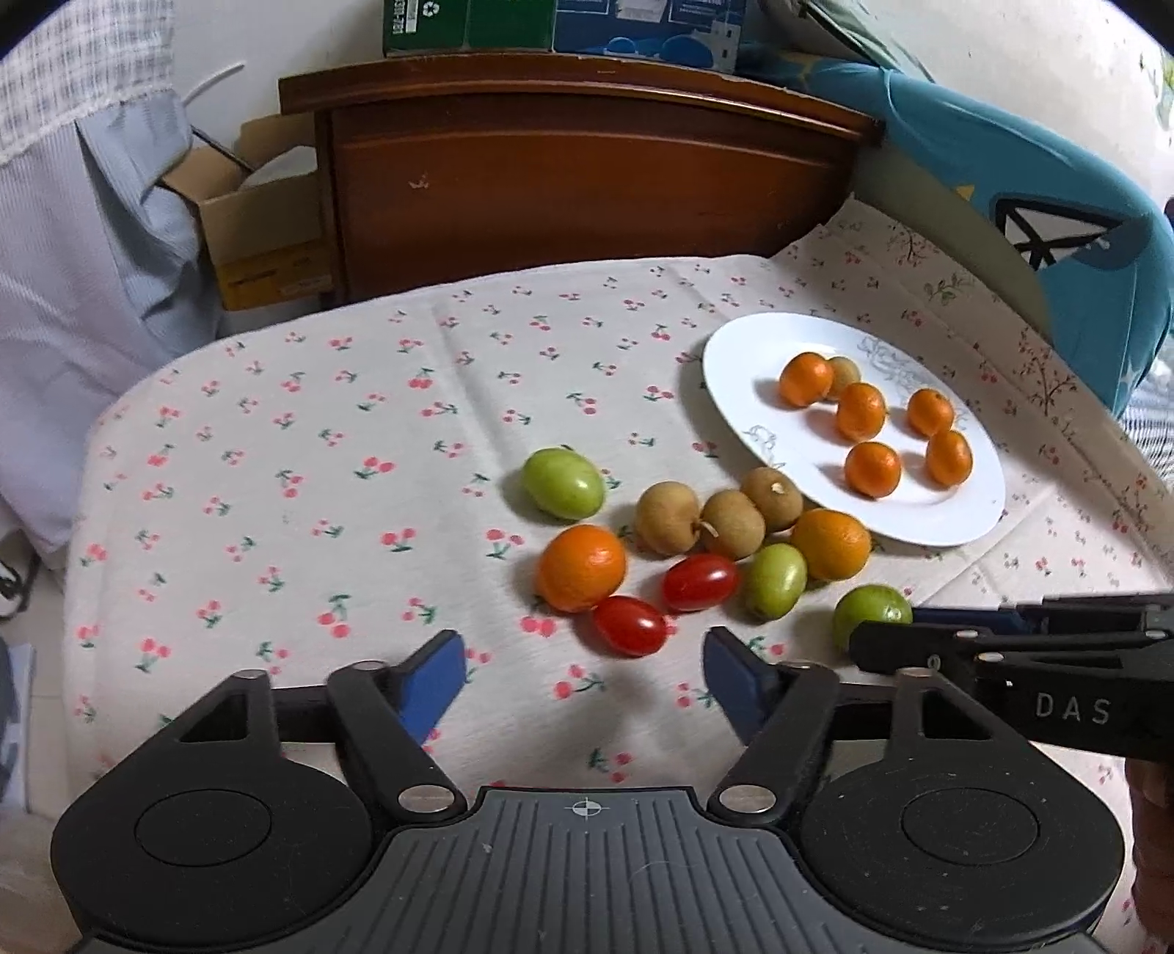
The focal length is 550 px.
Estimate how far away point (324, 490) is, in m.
0.228
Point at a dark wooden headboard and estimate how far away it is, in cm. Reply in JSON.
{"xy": [588, 184], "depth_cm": 37.4}
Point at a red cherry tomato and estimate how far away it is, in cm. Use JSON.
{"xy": [629, 624], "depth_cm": 18.6}
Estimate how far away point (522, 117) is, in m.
0.317
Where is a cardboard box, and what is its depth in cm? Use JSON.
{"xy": [257, 228], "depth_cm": 40.6}
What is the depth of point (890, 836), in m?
0.048
